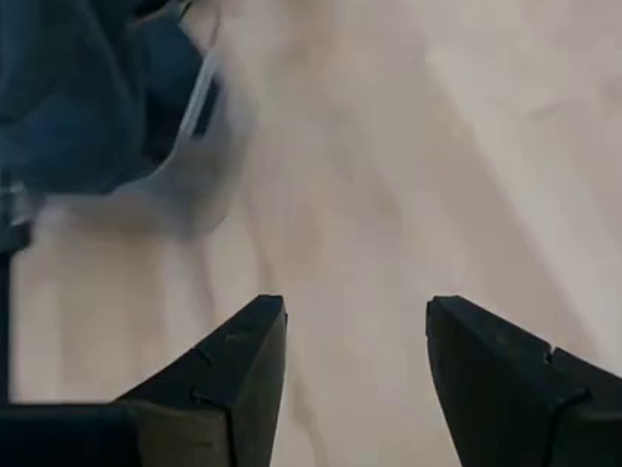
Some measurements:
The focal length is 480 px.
Operator: Has point [384, 392] got more than 0.7m of space between it and the camera?
(A) Yes
(B) No
Robot: B
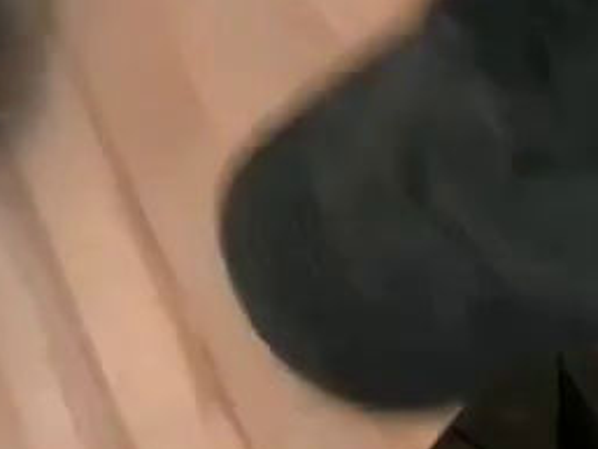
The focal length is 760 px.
Operator: Has point [254, 417] got more than 0.2m of space between it and the camera?
(A) No
(B) Yes
Robot: B
